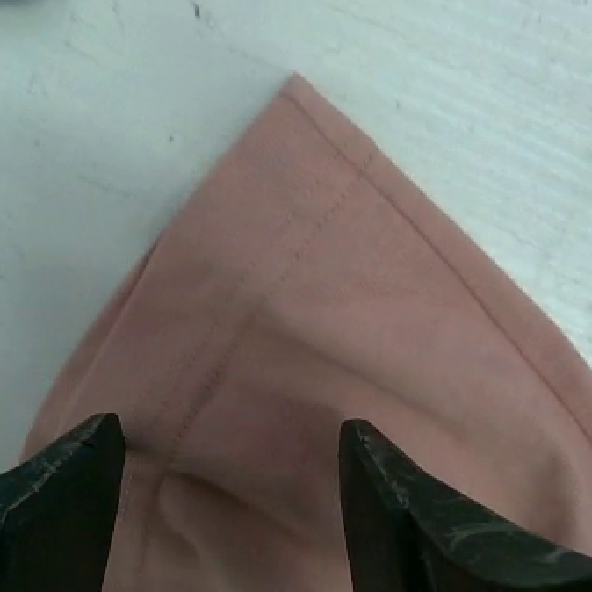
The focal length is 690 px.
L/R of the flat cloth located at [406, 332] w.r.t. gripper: right
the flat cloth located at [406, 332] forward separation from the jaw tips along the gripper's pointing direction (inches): 1
